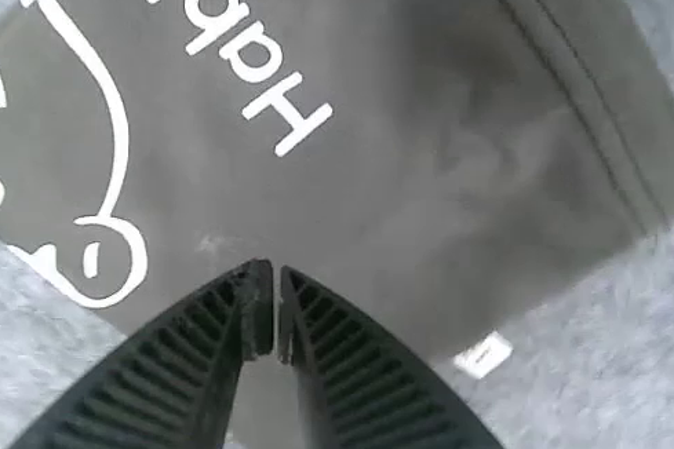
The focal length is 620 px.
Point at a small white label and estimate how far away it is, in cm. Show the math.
Position in the image: (480, 358)
Endpoints: (463, 371), (507, 341)
Apparent size = sqrt((507 - 463)**2 + (371 - 341)**2) = 53 px
Real size ~ 1.9 cm
Depth = focal length * real size / apparent size = 620 * 1.9 / 53 = 22.2 cm
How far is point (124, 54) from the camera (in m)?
0.17
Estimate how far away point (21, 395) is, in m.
0.22
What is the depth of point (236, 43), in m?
0.17
